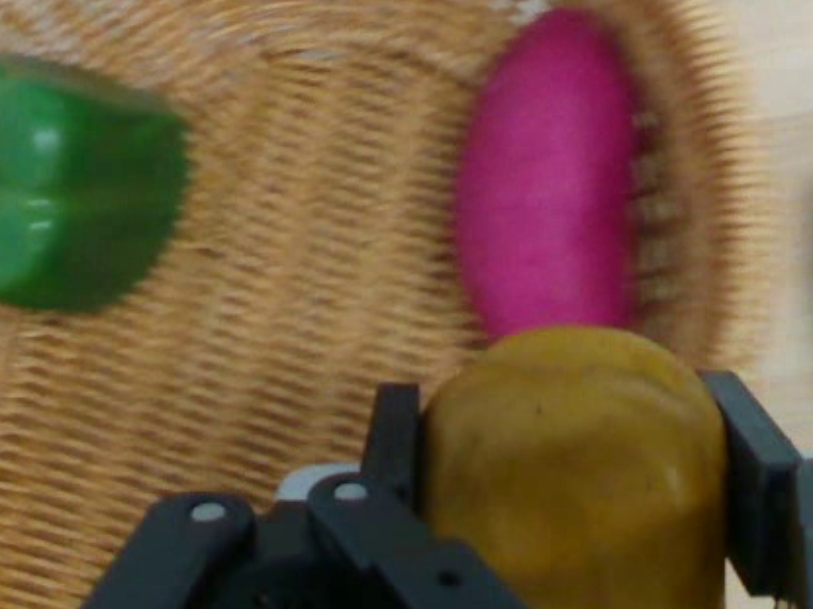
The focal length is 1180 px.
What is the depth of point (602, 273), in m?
0.301
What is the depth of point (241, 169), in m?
0.351
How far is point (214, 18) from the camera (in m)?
0.352
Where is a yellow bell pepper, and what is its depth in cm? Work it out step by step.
Position in the image: (578, 451)
Edges: (424, 473), (725, 473)
Size in pixels = 725 - 424 = 301 px
Actual size: about 4.1 cm
Depth = focal length * actual size / size in pixels = 1180 * 4.1 / 301 = 16.1 cm
